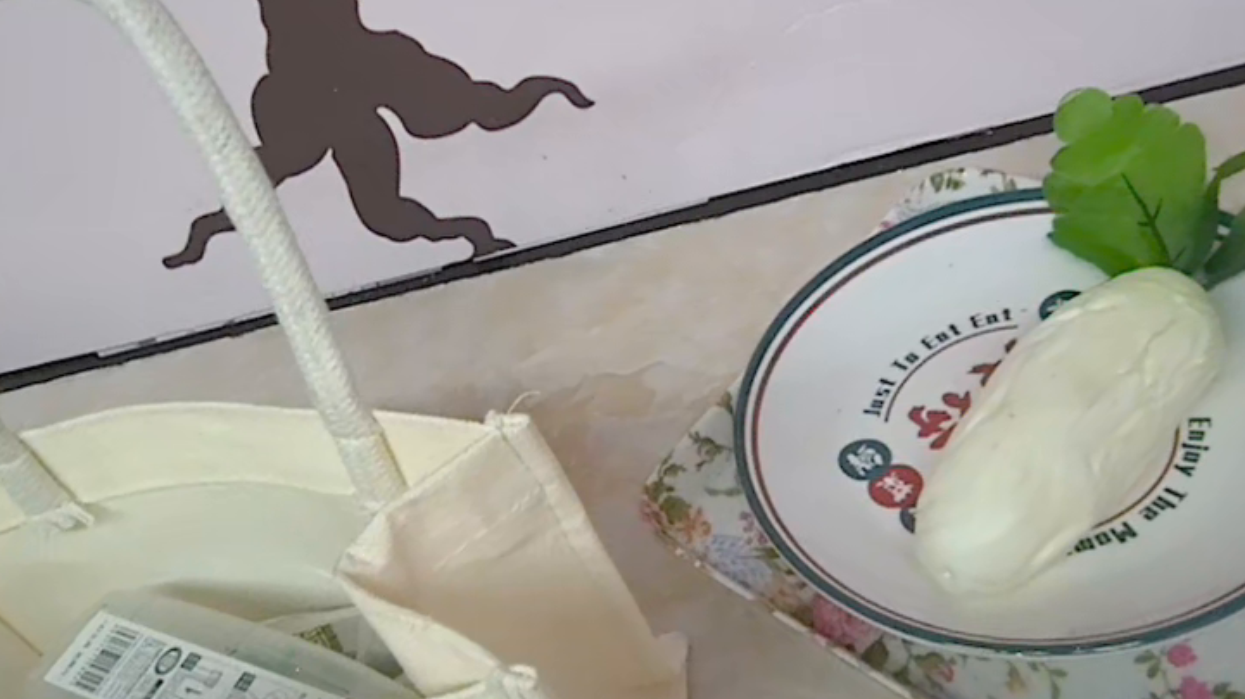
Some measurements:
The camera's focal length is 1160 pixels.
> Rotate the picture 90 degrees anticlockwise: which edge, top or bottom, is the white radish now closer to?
top
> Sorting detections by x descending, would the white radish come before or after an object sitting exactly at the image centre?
before
